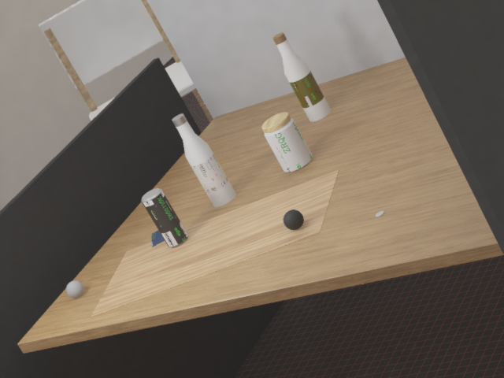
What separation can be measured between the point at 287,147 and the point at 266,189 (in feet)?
0.358

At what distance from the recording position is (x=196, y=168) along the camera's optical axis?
10.237 ft

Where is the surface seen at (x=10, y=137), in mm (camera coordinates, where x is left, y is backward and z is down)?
(1153, -6447, -246)

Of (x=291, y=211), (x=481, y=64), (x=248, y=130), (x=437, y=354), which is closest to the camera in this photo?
(x=481, y=64)

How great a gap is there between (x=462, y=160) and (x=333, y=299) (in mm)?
1668

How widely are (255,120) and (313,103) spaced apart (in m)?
0.298

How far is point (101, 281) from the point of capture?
10.184 ft

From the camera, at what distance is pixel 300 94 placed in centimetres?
332.5

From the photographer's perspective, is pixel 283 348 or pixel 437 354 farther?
pixel 283 348

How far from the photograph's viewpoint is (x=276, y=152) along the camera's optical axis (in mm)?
3094

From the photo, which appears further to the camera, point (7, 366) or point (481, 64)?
point (7, 366)

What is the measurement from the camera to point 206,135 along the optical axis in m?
3.691

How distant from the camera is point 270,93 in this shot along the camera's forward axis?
3.678 metres

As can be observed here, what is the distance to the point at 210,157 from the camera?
311.7cm

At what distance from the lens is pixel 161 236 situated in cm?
316.1

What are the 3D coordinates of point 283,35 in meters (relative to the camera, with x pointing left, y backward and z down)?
(-0.076, -3.284, -0.373)

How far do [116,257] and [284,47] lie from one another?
653 millimetres
